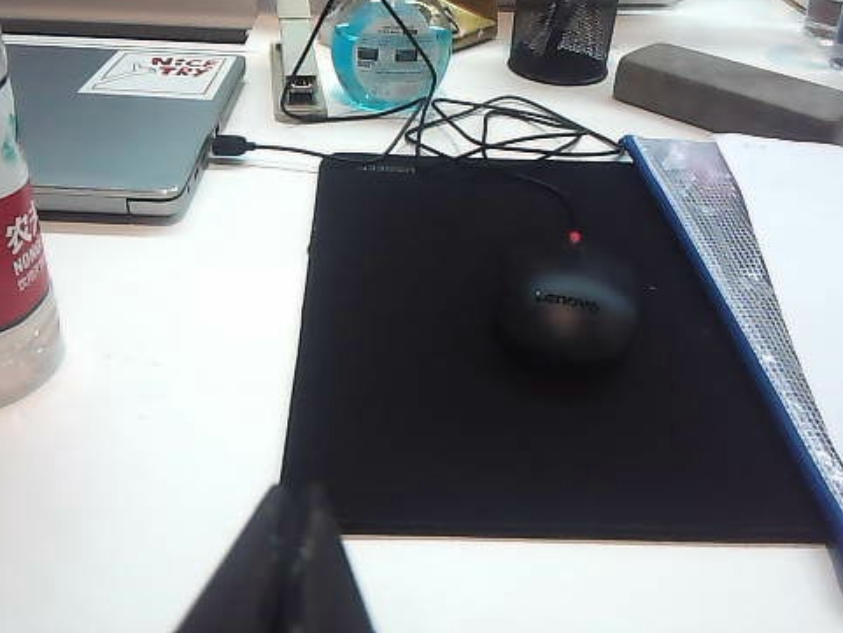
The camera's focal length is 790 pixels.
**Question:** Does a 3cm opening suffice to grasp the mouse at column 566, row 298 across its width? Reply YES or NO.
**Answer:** NO.

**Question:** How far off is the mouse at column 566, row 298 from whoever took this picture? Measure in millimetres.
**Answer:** 340

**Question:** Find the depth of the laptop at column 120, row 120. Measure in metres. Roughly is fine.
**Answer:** 0.51

